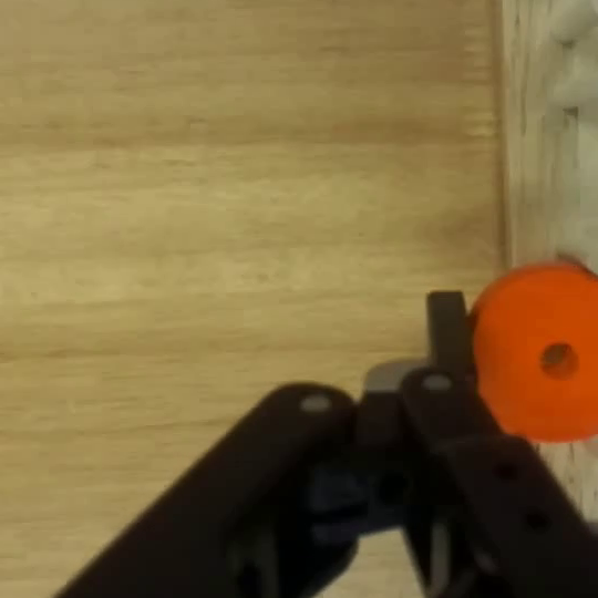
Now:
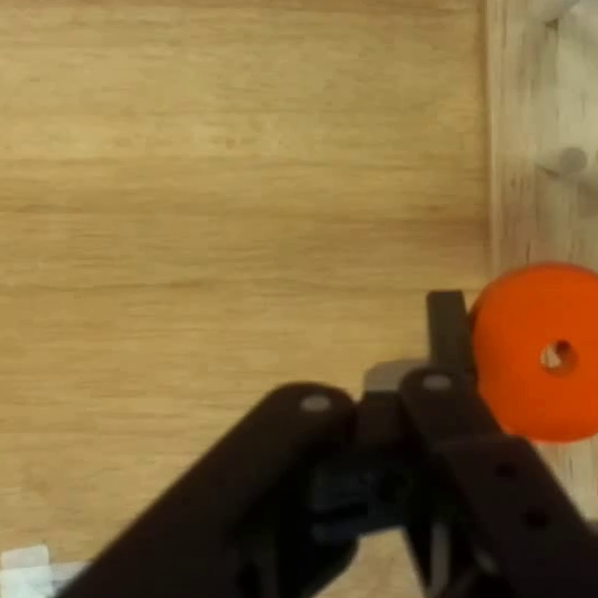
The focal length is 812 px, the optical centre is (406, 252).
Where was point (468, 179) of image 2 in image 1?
hidden
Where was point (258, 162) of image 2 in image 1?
[291, 295]
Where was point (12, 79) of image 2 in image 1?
[36, 224]
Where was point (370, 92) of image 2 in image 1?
[402, 220]
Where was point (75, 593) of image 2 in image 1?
on the gripper
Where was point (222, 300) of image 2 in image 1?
hidden
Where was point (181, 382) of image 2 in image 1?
hidden
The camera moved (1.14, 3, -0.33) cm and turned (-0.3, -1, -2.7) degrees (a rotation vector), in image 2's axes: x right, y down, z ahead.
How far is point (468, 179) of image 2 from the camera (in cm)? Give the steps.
Match in image 1: hidden, so can't triangulate
Estimated depth ≈ 19.9 cm
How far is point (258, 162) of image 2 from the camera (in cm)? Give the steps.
Match in image 1: (291, 295)
Lens distortion: small
Without the rotation = (291, 295) rotated by (0.3, 1, 2.7) degrees = (304, 286)
Parallax in y = 286 - 162 = 124 px
Pixels from centre = 286 - 252 = 34 px
Depth = (focal length × move down - pixels from centre × move ahead) / parallax = (812 × 3 - 34 × (-0.33)) / 124 = (2436 - (-11.22)) / 124 = 2447.22 / 124 = 19.7 cm
